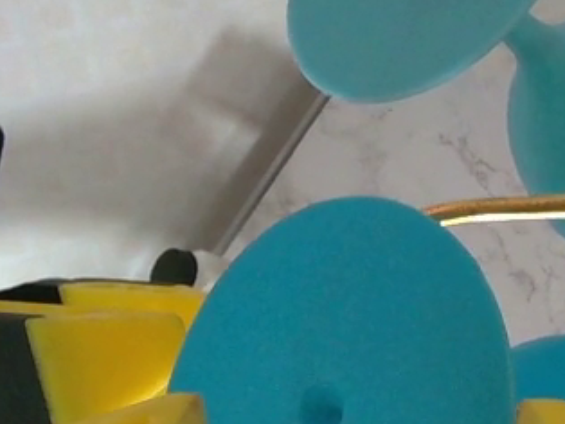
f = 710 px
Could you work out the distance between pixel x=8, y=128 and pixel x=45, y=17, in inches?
3.9 in

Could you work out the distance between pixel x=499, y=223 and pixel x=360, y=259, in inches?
15.9 in

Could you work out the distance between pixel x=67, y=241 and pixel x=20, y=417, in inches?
20.7 in

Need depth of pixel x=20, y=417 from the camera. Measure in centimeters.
18.6 cm

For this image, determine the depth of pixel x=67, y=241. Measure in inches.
27.3 in

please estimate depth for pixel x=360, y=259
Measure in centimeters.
12.1 cm

